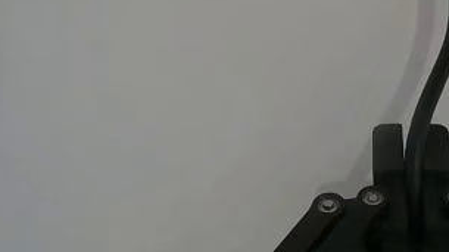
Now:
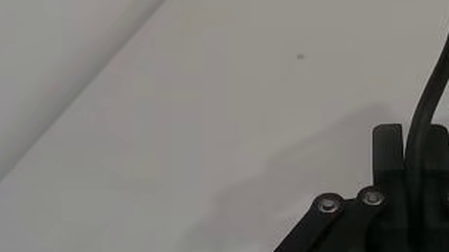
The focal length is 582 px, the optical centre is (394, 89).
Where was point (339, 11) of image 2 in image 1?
out of view
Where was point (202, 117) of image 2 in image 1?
out of view
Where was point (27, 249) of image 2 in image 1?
out of view
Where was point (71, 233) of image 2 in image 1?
out of view
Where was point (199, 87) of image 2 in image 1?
out of view
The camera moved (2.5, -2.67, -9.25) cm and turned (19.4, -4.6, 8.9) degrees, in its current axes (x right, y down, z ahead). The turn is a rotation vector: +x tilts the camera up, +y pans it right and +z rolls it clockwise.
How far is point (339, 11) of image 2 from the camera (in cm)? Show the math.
Same point in image 1: out of view, so can't triangulate
Depth by eye ~ 38.6 cm
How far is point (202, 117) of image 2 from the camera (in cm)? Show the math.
Same point in image 1: out of view, so can't triangulate
Depth by eye ~ 35.0 cm
